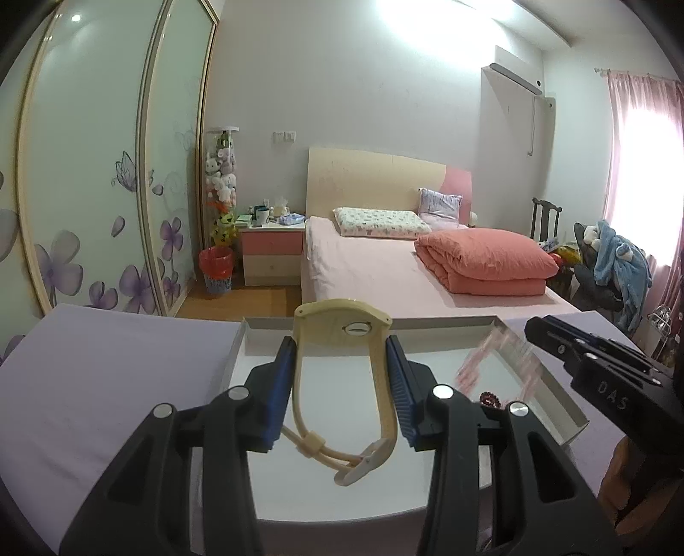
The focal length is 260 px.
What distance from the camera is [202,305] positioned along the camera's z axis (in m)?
1.576

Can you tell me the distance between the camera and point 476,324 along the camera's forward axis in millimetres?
313

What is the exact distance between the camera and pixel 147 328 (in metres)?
0.270

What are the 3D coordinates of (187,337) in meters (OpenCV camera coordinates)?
(-0.185, 0.070, 0.272)

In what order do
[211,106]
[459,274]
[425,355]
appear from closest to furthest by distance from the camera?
[425,355] < [459,274] < [211,106]

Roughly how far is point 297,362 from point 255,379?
0.082 feet

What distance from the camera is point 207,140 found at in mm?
1579

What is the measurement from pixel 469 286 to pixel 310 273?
30.32 inches

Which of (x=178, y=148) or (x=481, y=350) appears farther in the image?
(x=178, y=148)

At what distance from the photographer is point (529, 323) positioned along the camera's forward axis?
0.476 feet

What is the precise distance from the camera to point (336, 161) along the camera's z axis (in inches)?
73.44

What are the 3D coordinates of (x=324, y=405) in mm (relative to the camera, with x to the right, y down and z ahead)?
(-14, 112, 215)

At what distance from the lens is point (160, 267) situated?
4.149 ft

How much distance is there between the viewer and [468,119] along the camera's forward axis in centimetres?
186.6

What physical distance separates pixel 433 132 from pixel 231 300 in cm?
208.3

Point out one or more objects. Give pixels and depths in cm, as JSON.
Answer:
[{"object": "stiff cream plastic-strap watch", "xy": [343, 341], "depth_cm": 12.3}]

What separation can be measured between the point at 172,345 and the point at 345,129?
6.567 ft

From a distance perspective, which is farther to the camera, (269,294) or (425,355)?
(269,294)
